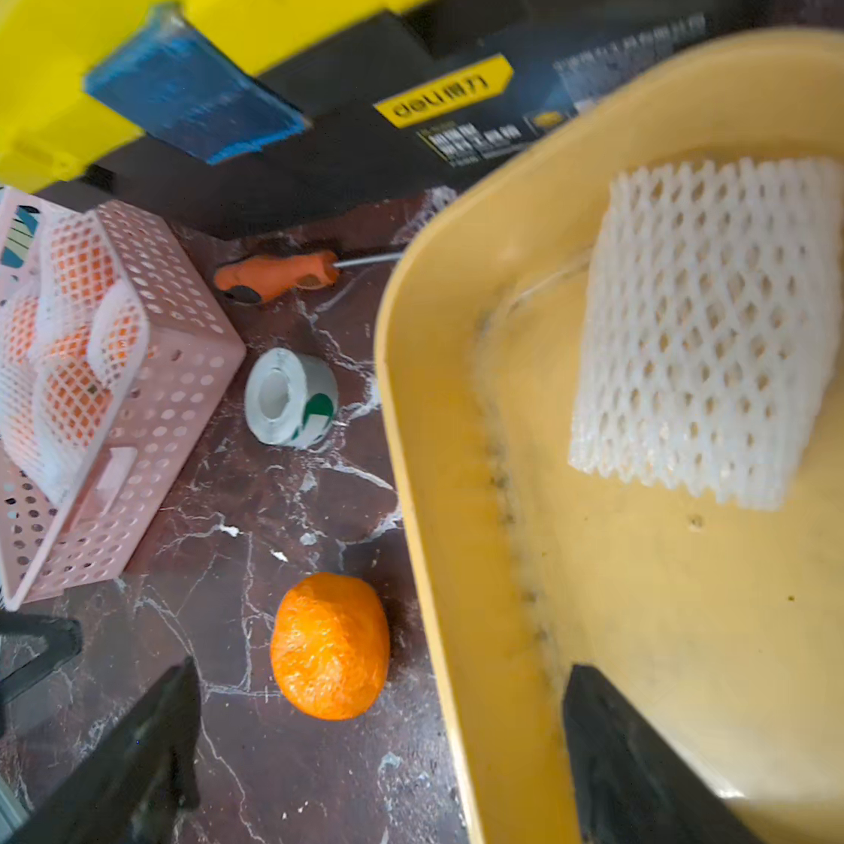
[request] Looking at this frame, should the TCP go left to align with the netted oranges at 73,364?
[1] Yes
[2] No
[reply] [1] Yes
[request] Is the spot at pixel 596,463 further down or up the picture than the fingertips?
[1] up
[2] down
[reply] [1] up
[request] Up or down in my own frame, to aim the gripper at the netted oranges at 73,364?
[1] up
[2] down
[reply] [2] down
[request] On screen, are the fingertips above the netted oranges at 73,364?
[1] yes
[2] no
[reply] [2] no
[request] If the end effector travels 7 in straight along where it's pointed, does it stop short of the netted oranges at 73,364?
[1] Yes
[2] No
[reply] [1] Yes
